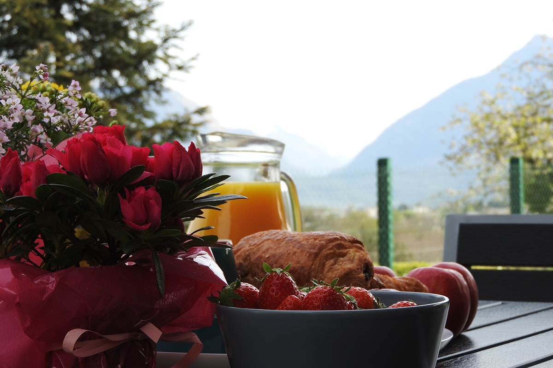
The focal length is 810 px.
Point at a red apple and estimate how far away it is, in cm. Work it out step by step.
Position in the image: (449, 290)
Edge pixels: (429, 267), (466, 322)
Apparent size = √((466 − 429)² + (322 − 267)²) = 66 px
Actual size ≈ 6.4 cm
Distance = focal length × actual size ÷ apparent size = 810 × 6.4 ÷ 66 = 78.5 cm
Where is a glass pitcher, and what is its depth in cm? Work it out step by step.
Position in the image: (249, 184)
Edge pixels: (226, 133), (265, 229)
Apparent size = √((265 − 226)² + (229 − 133)²) = 104 px
Actual size ≈ 12.6 cm
Distance = focal length × actual size ÷ apparent size = 810 × 12.6 ÷ 104 = 98.1 cm
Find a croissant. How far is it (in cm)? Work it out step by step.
Position in the image: (305, 256)
Edge pixels: (233, 252), (371, 262)
Apparent size = √((371 − 233)² + (262 − 252)²) = 138 px
Actual size ≈ 12.9 cm
Distance = focal length × actual size ÷ apparent size = 810 × 12.9 ÷ 138 = 75.7 cm
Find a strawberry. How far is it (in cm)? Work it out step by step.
Position in the image: (238, 296)
Edge pixels: (207, 296), (259, 295)
Apparent size = √((259 − 207)² + (296 − 295)²) = 52 px
Actual size ≈ 3.8 cm
Distance = focal length × actual size ÷ apparent size = 810 × 3.8 ÷ 52 = 59.2 cm
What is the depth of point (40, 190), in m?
0.532
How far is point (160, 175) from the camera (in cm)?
55.0
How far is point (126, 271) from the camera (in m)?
0.557
